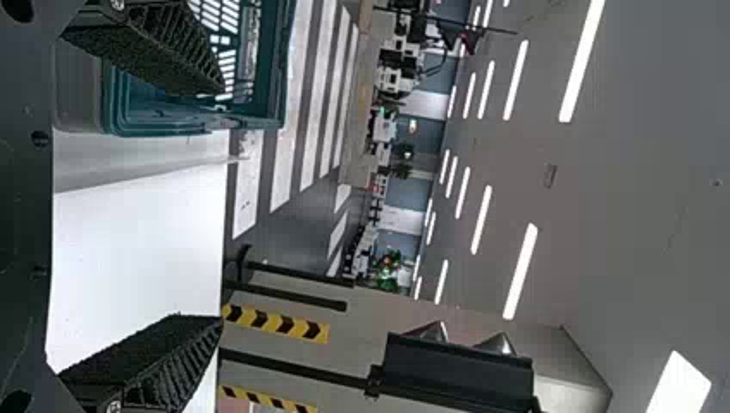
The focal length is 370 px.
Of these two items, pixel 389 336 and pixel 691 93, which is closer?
pixel 389 336

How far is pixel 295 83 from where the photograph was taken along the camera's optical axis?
3.363 metres

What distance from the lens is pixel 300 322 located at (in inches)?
101.75

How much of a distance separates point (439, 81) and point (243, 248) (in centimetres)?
900.5

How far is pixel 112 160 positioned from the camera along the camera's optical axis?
42.0 cm

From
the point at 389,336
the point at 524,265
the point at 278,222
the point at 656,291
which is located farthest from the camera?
the point at 524,265

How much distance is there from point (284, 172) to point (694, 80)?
10.115ft

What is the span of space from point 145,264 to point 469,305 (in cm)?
636.8

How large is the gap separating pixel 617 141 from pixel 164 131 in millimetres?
3431

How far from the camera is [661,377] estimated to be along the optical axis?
2.028m

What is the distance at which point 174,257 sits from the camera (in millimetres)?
598

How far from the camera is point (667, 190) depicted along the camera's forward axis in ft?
7.450

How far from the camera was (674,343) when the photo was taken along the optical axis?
6.562 ft

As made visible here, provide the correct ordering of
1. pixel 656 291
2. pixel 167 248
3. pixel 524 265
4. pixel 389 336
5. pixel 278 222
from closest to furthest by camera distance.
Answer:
pixel 167 248, pixel 389 336, pixel 656 291, pixel 278 222, pixel 524 265

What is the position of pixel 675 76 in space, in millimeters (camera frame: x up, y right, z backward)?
(829, 2002, -2386)

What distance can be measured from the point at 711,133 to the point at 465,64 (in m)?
8.804

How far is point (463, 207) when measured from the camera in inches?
331.05

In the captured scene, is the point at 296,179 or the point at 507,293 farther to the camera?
the point at 507,293

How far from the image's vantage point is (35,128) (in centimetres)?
12.7

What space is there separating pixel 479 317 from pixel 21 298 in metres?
3.323

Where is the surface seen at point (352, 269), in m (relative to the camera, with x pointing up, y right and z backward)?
(-1.797, -0.364, -10.398)

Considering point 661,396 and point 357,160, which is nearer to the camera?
point 661,396

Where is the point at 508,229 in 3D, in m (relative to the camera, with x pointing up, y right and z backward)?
(-0.342, 1.959, -5.090)
